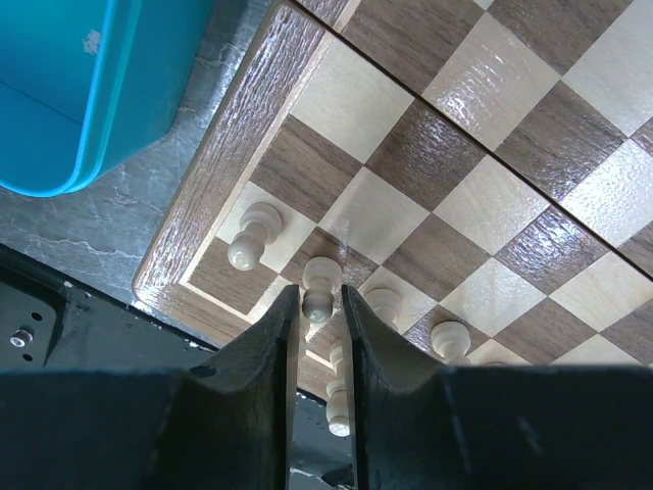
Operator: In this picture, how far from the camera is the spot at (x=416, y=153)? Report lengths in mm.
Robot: roughly 134 mm
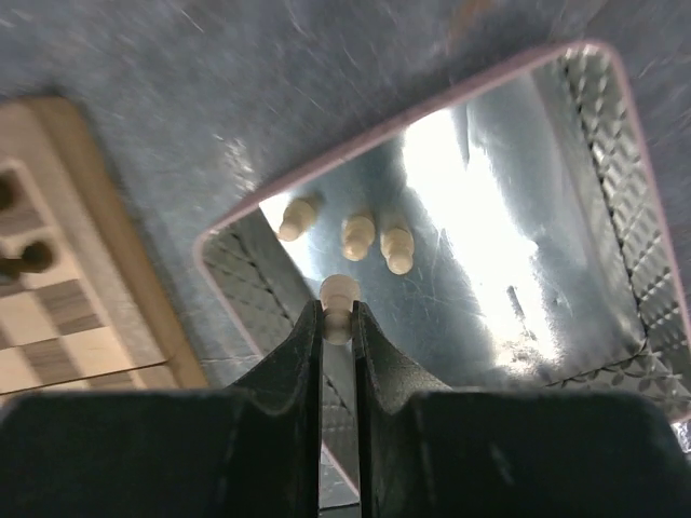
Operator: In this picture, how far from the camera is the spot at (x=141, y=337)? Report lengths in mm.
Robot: roughly 226 mm
